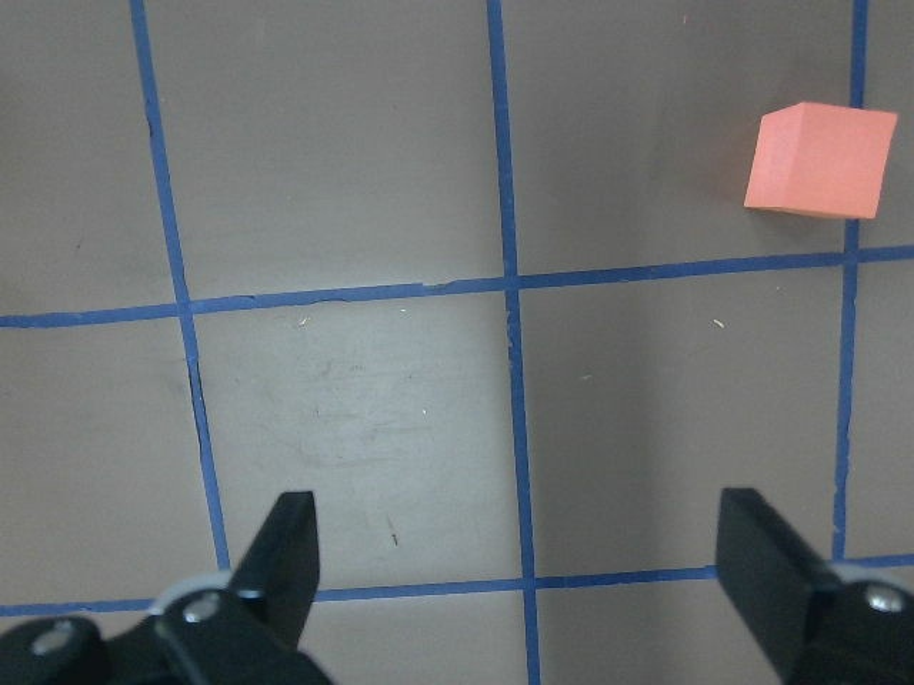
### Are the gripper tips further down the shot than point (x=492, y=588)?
nope

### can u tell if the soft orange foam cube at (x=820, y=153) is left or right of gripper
right

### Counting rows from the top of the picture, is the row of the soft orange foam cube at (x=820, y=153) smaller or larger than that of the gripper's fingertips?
smaller

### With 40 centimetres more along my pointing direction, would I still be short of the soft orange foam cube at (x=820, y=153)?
nope

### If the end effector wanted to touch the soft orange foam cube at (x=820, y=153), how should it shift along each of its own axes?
right 19.4 centimetres, up 9.9 centimetres, forward 27.2 centimetres

